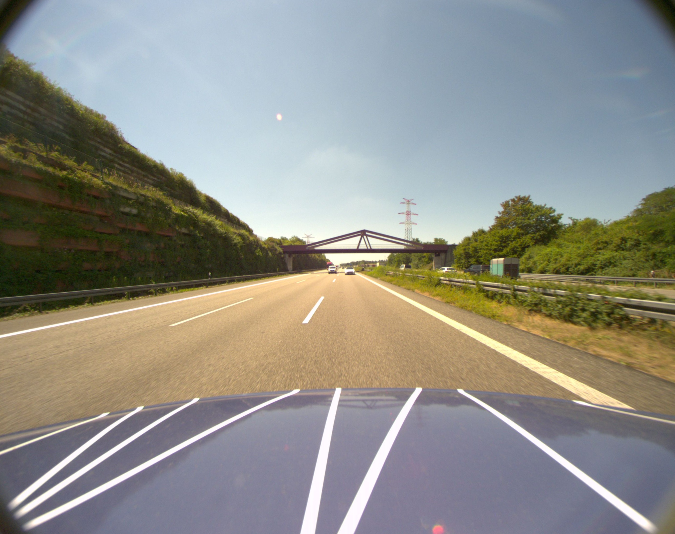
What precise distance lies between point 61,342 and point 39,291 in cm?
1012

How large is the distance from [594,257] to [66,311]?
44.2m

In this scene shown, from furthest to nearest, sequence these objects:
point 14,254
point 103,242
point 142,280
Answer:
point 142,280
point 103,242
point 14,254

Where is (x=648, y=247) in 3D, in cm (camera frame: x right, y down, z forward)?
(2991, -215, 2288)

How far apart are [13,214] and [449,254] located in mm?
69554

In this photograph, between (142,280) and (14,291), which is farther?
(142,280)

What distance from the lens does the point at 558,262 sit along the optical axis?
97.3 feet

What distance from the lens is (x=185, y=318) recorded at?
830cm

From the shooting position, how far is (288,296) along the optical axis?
13768mm

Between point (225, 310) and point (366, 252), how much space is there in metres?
62.6

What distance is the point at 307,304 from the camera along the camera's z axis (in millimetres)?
10516

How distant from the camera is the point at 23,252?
11.8 m

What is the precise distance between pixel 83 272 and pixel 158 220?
7.85 meters

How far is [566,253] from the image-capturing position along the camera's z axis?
97.9 ft

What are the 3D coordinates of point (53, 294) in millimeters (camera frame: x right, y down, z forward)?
(-14627, 1263, 12158)

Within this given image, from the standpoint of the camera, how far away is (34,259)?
38.6 feet

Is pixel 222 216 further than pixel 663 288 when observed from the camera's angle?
Yes

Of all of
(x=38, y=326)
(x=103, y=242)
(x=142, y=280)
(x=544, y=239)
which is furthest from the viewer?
(x=544, y=239)

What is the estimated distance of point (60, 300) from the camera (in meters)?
10.2

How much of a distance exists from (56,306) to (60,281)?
1943 millimetres

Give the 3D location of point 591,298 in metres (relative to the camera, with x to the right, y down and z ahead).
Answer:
(5.66, 0.65, 5.32)

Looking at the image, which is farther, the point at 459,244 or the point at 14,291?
the point at 459,244

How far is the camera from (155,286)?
50.0ft
